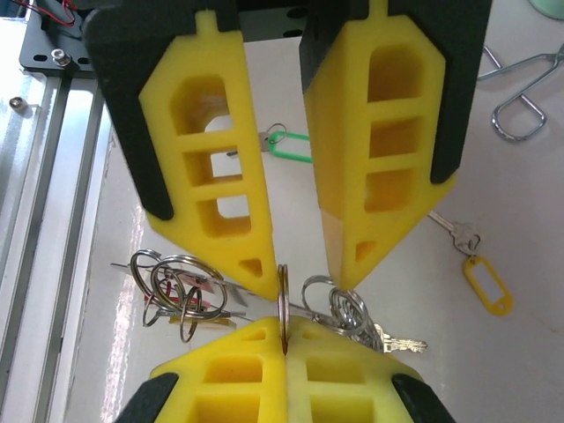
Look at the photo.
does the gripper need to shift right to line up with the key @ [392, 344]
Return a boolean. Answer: True
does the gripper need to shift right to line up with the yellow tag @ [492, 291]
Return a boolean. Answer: True
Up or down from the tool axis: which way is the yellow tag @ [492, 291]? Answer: Down.
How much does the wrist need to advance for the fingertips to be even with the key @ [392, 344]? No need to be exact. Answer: About 11 cm.
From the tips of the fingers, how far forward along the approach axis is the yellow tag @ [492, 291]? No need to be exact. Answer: About 14 cm.
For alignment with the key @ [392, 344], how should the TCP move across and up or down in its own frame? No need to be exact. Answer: Right: 8 cm, down: 13 cm.
